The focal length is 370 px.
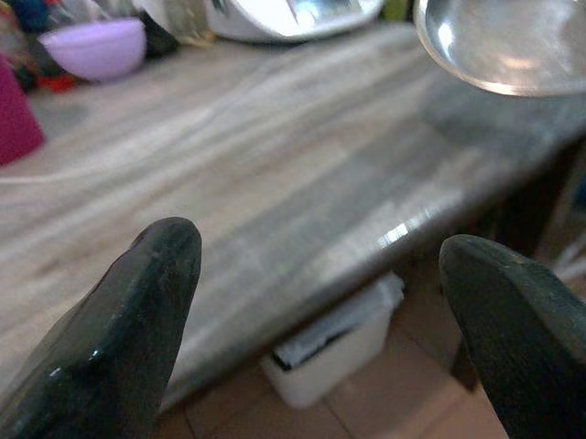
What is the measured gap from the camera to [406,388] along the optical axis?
0.85 m

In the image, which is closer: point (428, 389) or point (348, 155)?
point (348, 155)

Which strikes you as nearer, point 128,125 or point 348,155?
point 348,155

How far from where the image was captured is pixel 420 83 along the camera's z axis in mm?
376

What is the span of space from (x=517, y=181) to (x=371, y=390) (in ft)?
2.40

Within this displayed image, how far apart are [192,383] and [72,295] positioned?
0.09 m

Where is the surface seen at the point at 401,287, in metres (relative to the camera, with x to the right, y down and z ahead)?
(0.220, 0.145, 0.771)

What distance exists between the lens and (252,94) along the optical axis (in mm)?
411

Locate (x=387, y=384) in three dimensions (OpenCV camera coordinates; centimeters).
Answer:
(21.4, 38.8, 86.0)

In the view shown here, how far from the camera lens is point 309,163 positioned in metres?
0.28

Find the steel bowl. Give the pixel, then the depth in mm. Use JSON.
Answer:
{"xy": [504, 46], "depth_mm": 267}

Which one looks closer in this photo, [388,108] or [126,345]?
[126,345]

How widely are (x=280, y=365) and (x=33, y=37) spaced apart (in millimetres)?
656

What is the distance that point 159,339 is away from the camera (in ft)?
0.24

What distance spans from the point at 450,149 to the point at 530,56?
0.08 metres

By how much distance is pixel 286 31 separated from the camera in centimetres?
53.5

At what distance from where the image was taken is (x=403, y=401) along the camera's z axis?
0.83m

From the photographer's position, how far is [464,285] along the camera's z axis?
0.09m
